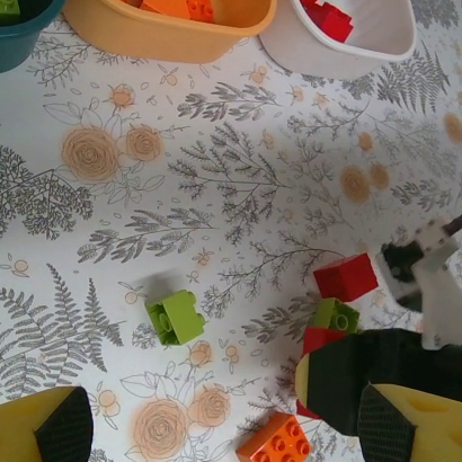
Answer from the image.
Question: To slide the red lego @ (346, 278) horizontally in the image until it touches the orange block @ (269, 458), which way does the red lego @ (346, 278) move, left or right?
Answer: left

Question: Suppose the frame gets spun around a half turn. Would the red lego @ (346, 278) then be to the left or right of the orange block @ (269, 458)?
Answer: left

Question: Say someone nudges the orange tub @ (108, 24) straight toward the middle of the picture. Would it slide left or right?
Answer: right

